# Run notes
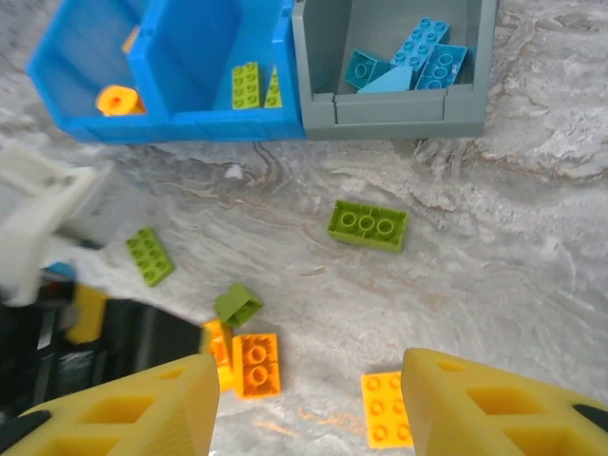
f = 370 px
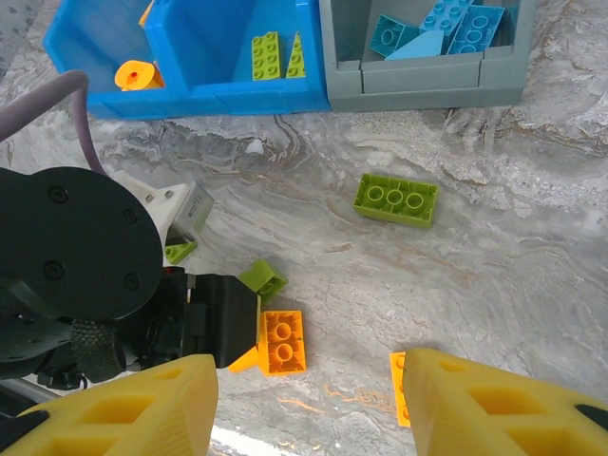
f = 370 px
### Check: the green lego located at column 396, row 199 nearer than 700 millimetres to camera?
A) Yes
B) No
A)

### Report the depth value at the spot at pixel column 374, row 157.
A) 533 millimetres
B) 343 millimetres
B)

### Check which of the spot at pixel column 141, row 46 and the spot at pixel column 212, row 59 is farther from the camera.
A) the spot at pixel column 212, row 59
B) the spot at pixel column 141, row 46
B)

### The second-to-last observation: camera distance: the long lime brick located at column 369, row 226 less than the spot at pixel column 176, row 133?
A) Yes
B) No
A)

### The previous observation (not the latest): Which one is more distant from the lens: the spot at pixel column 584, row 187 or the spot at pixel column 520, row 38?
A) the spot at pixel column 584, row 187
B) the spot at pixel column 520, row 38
B)

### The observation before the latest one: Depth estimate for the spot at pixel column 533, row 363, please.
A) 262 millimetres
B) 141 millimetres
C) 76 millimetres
A)

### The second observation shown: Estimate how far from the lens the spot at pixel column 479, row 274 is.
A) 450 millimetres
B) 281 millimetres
B)

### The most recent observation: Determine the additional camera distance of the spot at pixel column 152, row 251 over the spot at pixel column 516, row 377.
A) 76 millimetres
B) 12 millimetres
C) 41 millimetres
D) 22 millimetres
A)

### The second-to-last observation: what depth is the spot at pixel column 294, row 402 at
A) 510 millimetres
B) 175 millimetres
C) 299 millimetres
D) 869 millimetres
C)

